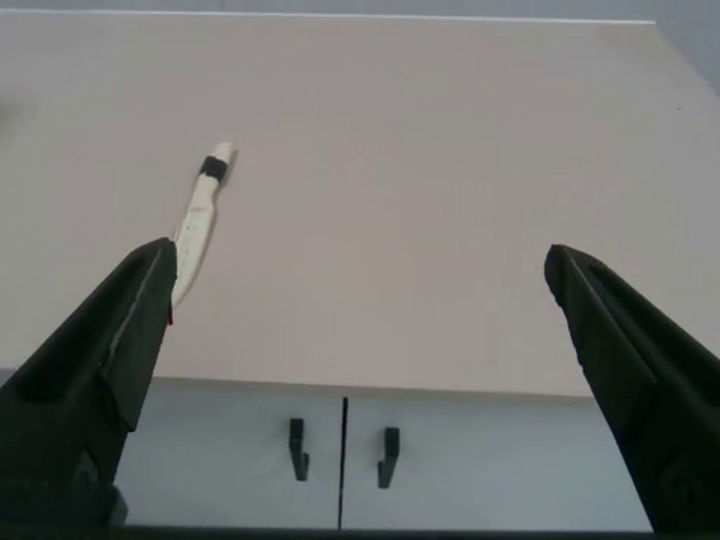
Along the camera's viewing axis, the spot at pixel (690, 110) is 55cm out.
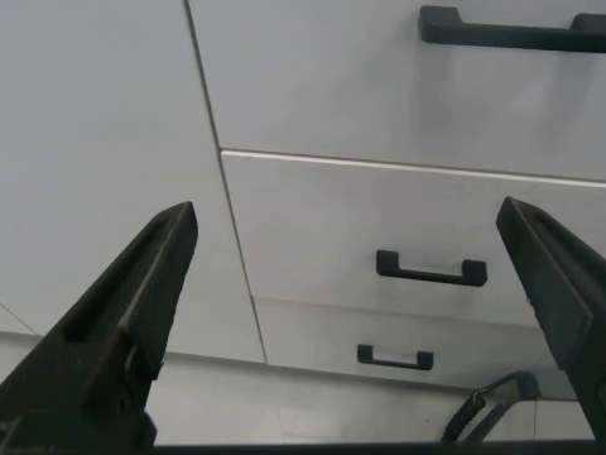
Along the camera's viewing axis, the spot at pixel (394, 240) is 36cm out.
